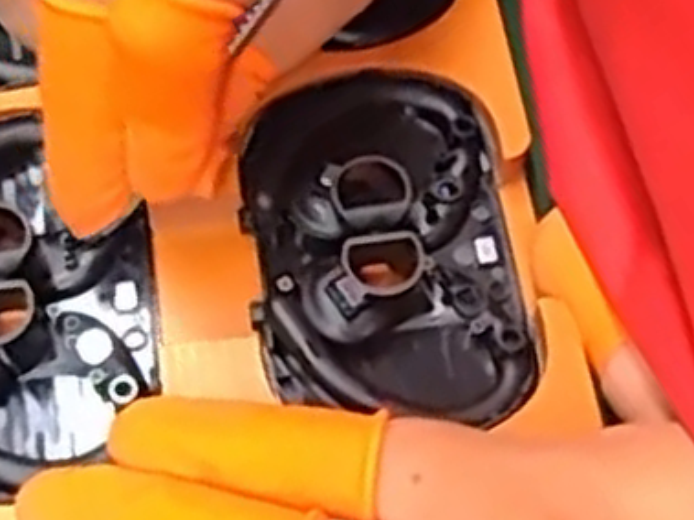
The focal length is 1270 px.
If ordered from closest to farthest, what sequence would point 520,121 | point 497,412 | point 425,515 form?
point 425,515, point 497,412, point 520,121

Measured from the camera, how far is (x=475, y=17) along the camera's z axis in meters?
0.297

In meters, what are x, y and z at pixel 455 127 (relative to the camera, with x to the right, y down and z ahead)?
(0.024, -0.030, 0.287)

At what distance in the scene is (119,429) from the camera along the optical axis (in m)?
0.244

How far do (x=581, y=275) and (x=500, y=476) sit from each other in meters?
0.059

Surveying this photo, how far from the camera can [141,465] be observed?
239 millimetres

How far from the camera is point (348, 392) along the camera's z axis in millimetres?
257

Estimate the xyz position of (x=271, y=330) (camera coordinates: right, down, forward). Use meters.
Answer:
(-0.016, 0.015, 0.266)

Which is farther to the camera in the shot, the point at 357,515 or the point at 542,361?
the point at 542,361

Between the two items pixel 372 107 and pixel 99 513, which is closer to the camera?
pixel 99 513

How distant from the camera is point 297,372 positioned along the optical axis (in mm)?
263

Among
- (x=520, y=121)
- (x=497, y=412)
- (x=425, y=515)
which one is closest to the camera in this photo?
(x=425, y=515)

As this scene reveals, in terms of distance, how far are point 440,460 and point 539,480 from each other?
0.058ft

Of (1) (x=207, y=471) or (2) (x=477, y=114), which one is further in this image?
(2) (x=477, y=114)

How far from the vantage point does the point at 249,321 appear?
268mm

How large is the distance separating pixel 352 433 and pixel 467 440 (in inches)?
0.83

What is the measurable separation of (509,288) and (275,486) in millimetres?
76

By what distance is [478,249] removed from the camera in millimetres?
284

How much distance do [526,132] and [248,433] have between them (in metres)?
0.099

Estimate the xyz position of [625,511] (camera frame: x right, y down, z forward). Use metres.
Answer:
(0.048, 0.043, 0.220)

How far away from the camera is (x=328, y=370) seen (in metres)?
0.258

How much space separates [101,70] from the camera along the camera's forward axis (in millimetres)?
239

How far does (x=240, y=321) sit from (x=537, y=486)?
77 mm
